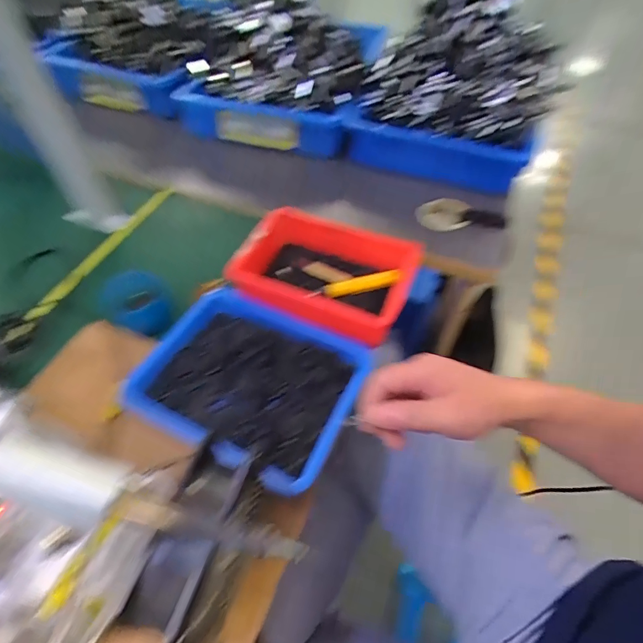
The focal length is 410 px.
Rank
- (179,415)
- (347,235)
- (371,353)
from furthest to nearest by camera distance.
(347,235) > (371,353) > (179,415)

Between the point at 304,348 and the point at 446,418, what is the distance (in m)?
0.18

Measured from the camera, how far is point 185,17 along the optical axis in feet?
2.52

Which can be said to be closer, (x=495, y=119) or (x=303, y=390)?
(x=303, y=390)

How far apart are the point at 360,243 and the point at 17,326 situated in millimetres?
397

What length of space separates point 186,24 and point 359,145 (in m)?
0.45

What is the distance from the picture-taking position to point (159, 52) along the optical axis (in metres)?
0.73

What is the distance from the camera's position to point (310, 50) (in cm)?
66.3

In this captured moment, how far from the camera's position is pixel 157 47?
0.73 m

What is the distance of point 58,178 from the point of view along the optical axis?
547 millimetres

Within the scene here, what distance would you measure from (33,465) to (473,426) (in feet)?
0.96

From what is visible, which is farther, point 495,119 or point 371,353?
point 495,119

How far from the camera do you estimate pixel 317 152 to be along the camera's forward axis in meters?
0.70

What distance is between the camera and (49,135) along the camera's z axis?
1.642 ft

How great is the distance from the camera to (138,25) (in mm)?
722

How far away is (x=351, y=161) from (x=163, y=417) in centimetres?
50.4

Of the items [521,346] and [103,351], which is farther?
[521,346]

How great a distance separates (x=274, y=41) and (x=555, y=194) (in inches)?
64.24

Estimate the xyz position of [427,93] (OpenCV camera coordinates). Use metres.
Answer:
(0.163, -0.349, 0.623)

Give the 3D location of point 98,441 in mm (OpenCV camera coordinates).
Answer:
(-221, 118, 401)

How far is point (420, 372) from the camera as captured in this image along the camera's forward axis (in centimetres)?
34.6

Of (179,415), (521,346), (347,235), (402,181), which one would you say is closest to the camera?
(179,415)

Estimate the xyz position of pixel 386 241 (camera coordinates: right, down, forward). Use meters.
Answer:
(0.081, -0.100, 0.503)
